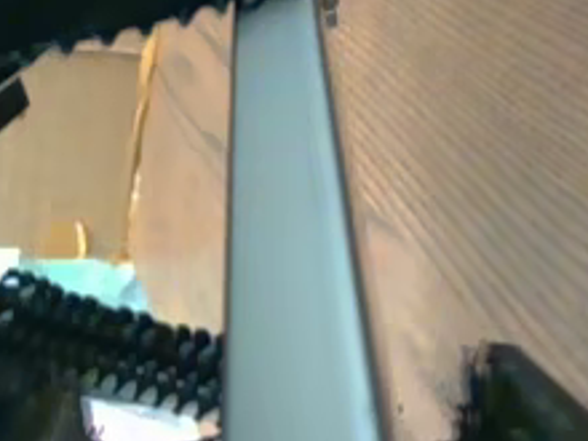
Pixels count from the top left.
Give me the range from the camera to the point at (137,220). (in inches) 31.6
I'd like the distance from the camera to the point at (525,399). (in inches) 3.3
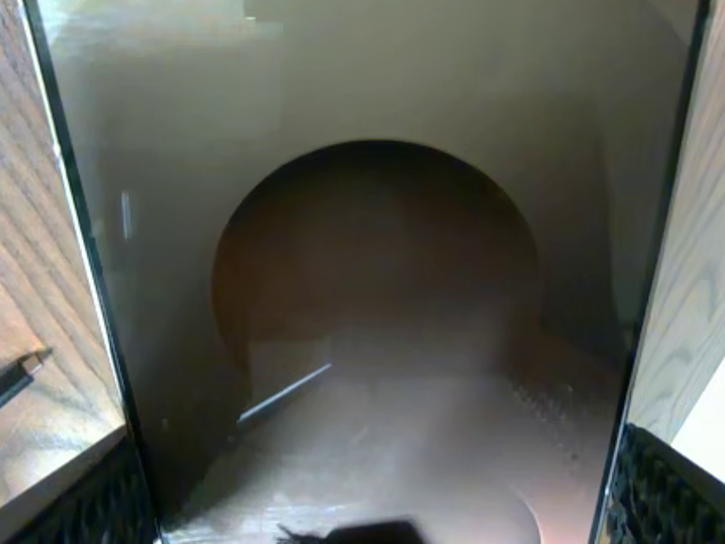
Give me the range from the camera to the point at (491,336). (in inches) 3.1
I'd like the distance from the camera to the point at (86,289). (in inches) 9.5
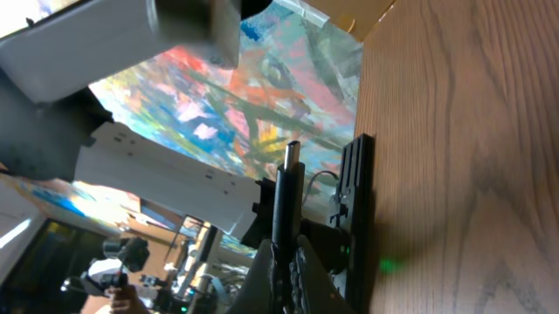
Give me the range from the camera to the point at (534,294). (in inches) 7.9
I'd like the distance from the camera to the point at (135,161). (in inches) 11.5
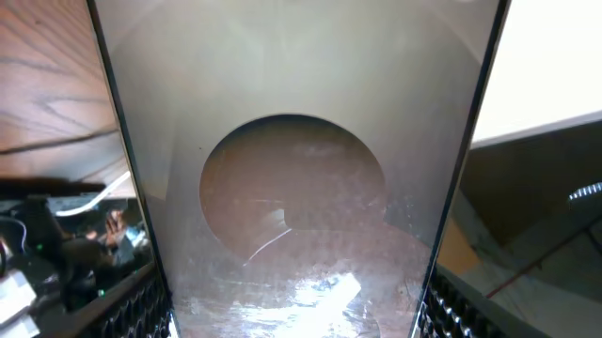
Give me the range from the camera to the point at (379,317). (in inches) 3.7
I'd like the distance from the camera to the point at (245,224). (in inches) 3.2
